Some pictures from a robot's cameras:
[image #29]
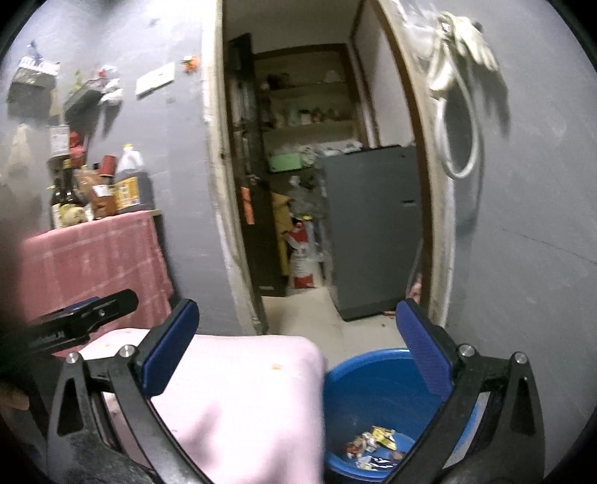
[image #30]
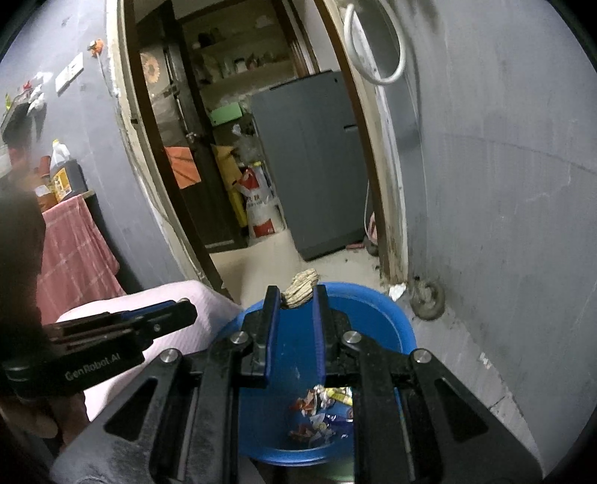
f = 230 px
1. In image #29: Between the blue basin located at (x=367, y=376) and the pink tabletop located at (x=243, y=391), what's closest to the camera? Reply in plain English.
That's the pink tabletop.
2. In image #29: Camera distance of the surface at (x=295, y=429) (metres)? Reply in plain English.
The depth is 0.166 metres.
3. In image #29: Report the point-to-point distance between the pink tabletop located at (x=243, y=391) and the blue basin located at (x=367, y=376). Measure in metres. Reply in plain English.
Around 0.264 metres, point to point.
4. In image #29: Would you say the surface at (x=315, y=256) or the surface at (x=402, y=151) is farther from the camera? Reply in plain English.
The surface at (x=315, y=256), it's more distant.
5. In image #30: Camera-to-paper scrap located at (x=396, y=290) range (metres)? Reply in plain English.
Its depth is about 0.800 metres.
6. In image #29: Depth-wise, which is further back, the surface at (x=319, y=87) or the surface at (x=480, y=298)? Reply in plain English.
The surface at (x=319, y=87) is further away.
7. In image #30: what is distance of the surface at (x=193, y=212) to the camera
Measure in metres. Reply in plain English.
Estimated at 1.470 metres.
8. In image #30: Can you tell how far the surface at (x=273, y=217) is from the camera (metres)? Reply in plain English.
Its depth is about 1.618 metres.
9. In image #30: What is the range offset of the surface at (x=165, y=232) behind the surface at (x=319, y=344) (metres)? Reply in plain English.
The surface at (x=165, y=232) is farther by 0.579 metres.
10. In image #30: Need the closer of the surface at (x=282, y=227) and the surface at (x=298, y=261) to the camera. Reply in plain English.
Going with the surface at (x=298, y=261).
